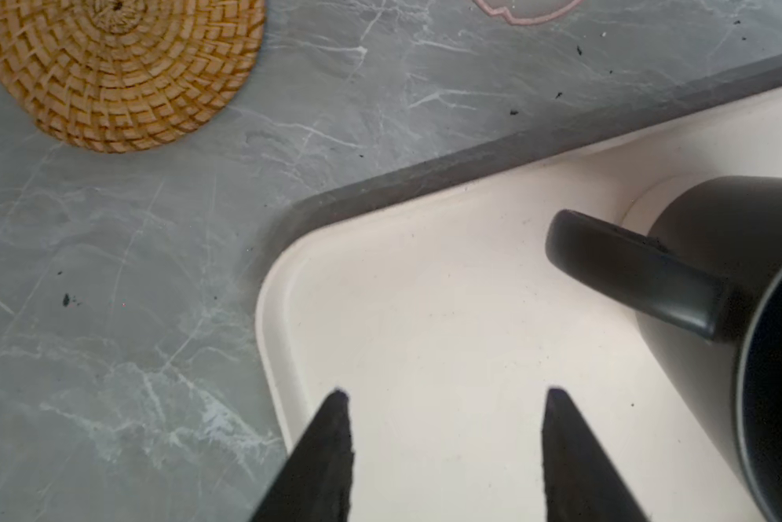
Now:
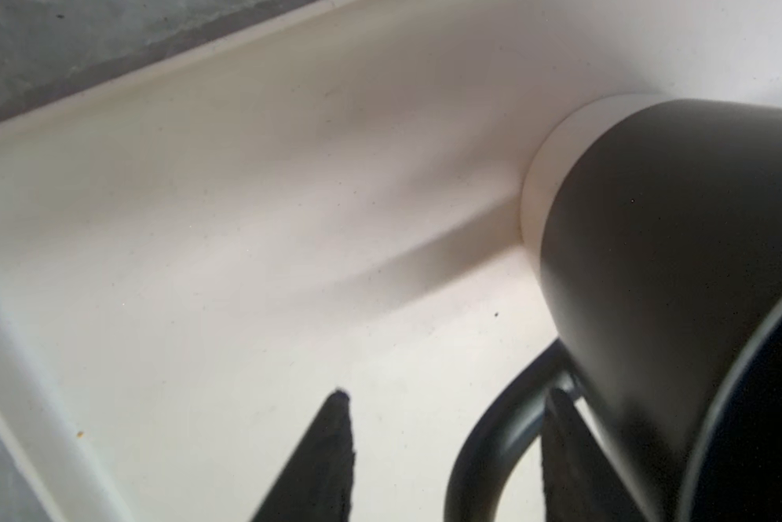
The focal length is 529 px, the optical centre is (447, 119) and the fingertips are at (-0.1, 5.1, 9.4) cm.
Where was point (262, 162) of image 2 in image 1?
[475, 264]
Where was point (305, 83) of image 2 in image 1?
[510, 213]
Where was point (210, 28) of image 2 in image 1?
[452, 171]
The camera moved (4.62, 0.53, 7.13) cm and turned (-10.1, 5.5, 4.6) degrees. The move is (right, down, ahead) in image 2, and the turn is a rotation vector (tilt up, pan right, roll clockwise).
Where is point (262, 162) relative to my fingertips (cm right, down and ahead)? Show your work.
Same point in image 1: (475, 264)
Lens distortion: small
Corrected for the turn = (475, 264) rotated by (10.1, -5.5, -4.6) degrees = (432, 167)
Shift in x = 432 - 262 = 170 px
Pixels from centre = 432 - 447 = -15 px
Depth = (focal length * move right - pixels from centre * move ahead) / shift = (529 * 4.62 - (-15) * 7.13) / 170 = (2443.98 - (-106.95)) / 170 = 2550.93 / 170 = 15.0 cm
Right of the camera = (x - centre x) * depth / focal length = (262 - 447) * 15.0 / 529 = -5.2 cm
Down from the camera = (y - centre y) * depth / focal length = (162 - 119) * 15.0 / 529 = 1.2 cm
From the fingertips = (right, down, depth) - fingertips = (-5.2, 1.2, 15.0) - (-0.1, 5.1, 9.4) = (-5.1, -3.9, 5.6) cm
Between the fingers? no
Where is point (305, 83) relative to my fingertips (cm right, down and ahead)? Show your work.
Same point in image 1: (510, 213)
Lens distortion: small
Corrected for the turn = (510, 213) rotated by (10.1, -5.5, -4.6) degrees = (462, 115)
Shift in x = 462 - 305 = 157 px
Pixels from centre = 462 - 447 = 15 px
Depth = (focal length * move right - pixels from centre * move ahead) / shift = (529 * 4.62 - 15 * 7.13) / 157 = (2443.98 - 106.95) / 157 = 2337.03 / 157 = 14.9 cm
Right of the camera = (x - centre x) * depth / focal length = (305 - 447) * 14.9 / 529 = -4.0 cm
Down from the camera = (y - centre y) * depth / focal length = (83 - 119) * 14.9 / 529 = -1.0 cm
From the fingertips = (right, down, depth) - fingertips = (-4.0, -1.0, 14.9) - (-0.1, 5.1, 9.4) = (-3.9, -6.1, 5.5) cm
Between the fingers? no
